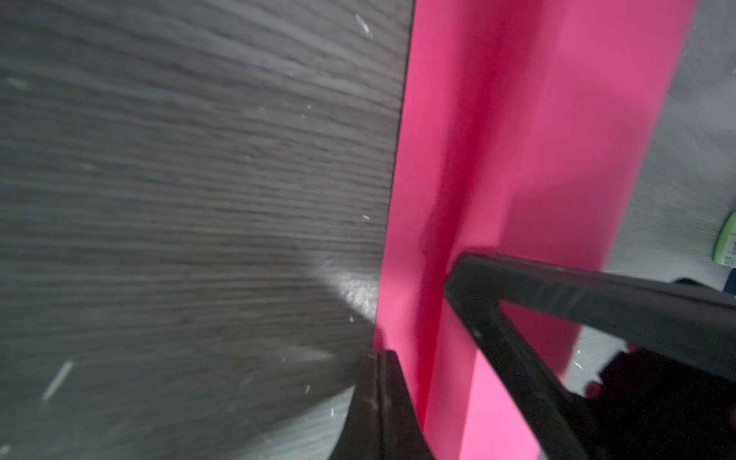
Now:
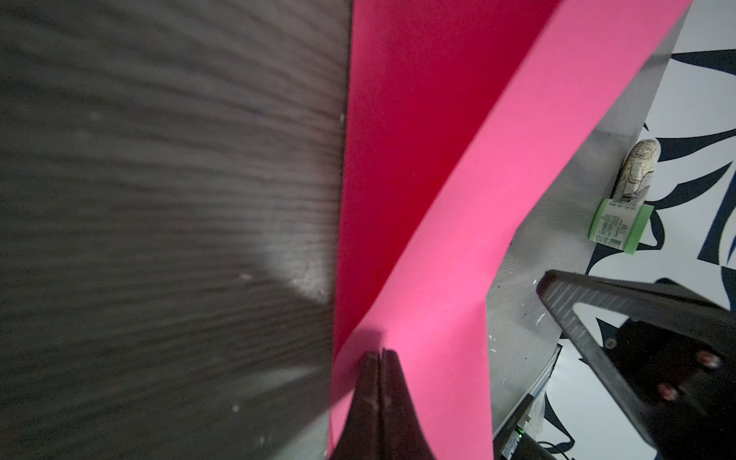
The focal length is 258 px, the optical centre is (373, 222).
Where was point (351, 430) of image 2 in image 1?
on the gripper
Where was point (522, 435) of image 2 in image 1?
out of view
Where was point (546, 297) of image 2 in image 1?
moved
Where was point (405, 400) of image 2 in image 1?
on the gripper
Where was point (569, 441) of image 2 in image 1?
out of view
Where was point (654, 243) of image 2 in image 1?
out of view
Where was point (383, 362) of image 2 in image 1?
on the gripper
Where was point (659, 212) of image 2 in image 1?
out of view
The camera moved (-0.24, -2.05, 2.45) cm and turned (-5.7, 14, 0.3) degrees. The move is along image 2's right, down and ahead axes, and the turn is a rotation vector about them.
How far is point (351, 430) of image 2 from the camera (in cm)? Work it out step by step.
Same point in image 1: it moves with the camera, so can't triangulate
Depth ≈ 6.1 cm
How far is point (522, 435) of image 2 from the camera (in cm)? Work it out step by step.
Same point in image 1: out of view, so can't triangulate
Depth ≈ 36.9 cm
